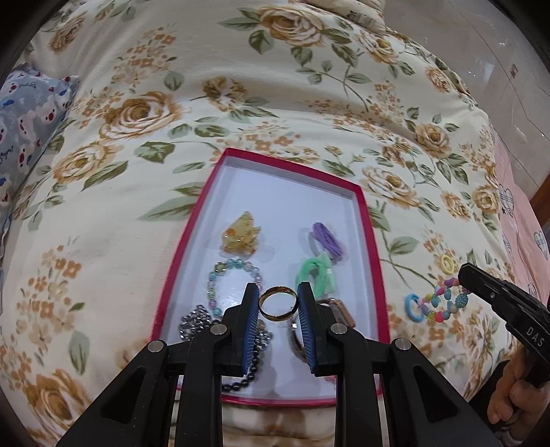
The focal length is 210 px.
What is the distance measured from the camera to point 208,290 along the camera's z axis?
0.611ft

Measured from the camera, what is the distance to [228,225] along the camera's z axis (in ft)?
0.78

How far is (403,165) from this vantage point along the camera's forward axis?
468 mm

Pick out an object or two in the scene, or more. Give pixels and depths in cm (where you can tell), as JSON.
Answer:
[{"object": "pale bead bracelet", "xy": [229, 275]}, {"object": "gold ring", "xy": [275, 316]}, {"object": "watch", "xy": [339, 308], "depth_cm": 18.9}, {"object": "dark bead bracelet", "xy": [196, 323]}, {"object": "red-rimmed white tray", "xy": [370, 241], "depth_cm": 25.3}]

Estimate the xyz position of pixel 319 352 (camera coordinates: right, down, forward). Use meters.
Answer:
(0.015, 0.044, 0.070)

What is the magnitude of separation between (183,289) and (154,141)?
297 mm

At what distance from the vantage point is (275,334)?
180 millimetres

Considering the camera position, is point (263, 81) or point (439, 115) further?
point (439, 115)

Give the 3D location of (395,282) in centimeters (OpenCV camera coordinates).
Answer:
(15.8, 6.3, 25.0)

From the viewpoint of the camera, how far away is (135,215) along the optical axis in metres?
0.22

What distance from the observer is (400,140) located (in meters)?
0.53

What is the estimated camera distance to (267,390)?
147mm

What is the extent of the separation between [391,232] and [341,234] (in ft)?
0.33

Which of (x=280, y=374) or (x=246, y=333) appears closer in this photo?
(x=246, y=333)

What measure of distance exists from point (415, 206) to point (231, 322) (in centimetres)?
42.1

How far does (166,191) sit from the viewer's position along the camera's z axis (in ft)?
0.81

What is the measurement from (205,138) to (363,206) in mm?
297

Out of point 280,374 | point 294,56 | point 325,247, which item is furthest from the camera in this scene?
point 294,56
